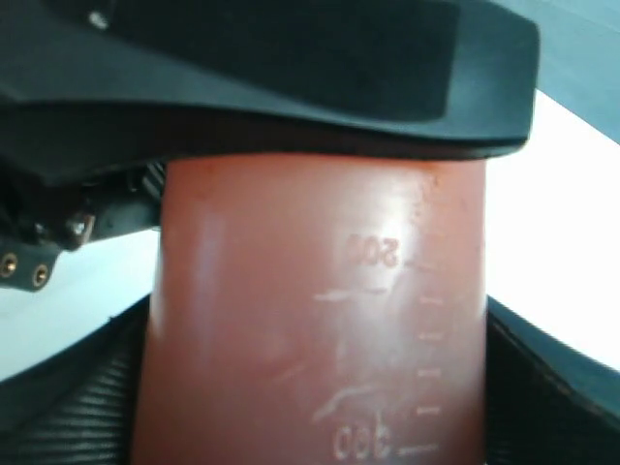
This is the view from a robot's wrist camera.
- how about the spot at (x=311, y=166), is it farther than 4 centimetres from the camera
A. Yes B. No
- A. Yes
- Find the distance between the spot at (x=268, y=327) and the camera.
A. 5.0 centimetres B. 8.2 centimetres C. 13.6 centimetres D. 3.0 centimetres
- B. 8.2 centimetres
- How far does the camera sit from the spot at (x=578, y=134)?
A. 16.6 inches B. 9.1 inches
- A. 16.6 inches
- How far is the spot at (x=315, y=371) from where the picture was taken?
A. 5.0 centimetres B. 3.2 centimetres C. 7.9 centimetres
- C. 7.9 centimetres
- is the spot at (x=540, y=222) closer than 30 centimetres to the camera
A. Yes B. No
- B. No
